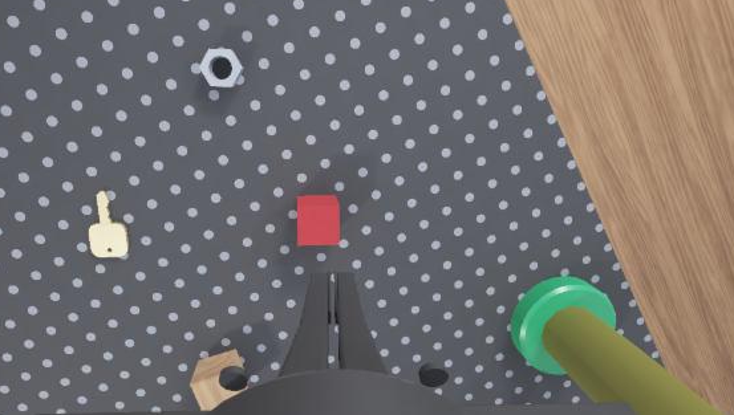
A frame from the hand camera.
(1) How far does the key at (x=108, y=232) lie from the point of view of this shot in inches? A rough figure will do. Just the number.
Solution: 13
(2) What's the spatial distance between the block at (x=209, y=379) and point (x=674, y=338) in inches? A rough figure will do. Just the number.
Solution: 63
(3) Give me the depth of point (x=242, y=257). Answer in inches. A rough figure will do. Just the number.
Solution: 14
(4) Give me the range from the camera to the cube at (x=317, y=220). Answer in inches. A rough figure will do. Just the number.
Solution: 13
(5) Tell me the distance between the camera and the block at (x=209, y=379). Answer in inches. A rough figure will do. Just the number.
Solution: 13
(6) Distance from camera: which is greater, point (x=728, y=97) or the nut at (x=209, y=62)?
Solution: point (x=728, y=97)
